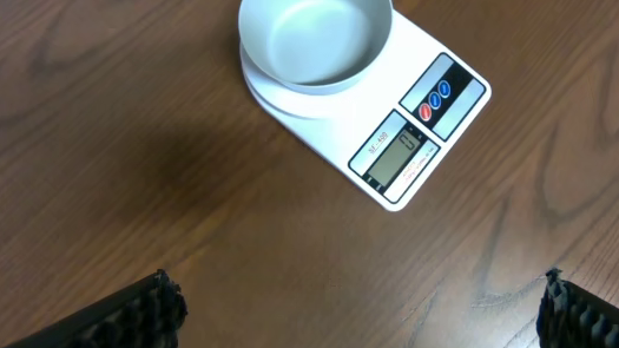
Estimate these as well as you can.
The forward distance from the fingertips along the approach axis to the red button is 10.4 inches.
The image puts the scale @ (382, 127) at a depth of 13.5 inches.
Laterally, the scale lies away from the gripper tips by 0.7 inches to the right.
Compared with the fingertips, the red button sits off to the side by 2.2 inches to the right.
